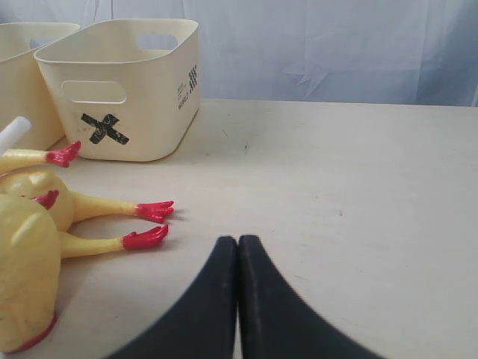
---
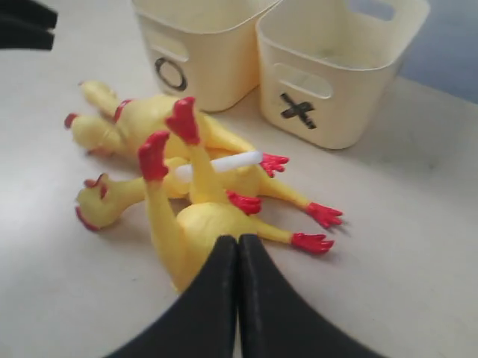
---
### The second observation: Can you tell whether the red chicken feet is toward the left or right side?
right

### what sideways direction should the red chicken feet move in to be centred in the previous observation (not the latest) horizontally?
right

